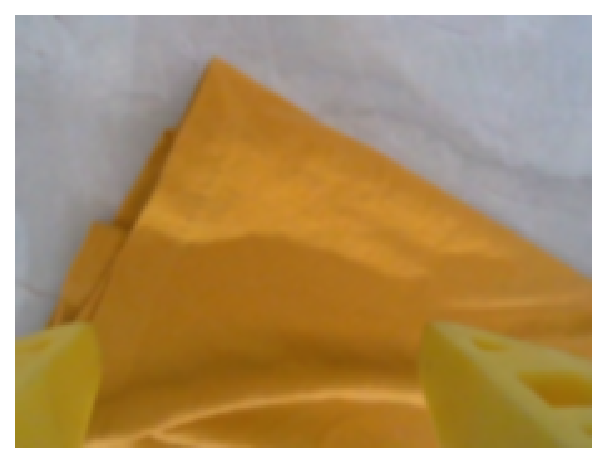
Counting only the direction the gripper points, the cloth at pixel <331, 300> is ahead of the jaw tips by 84 mm.
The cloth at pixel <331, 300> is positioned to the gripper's right.
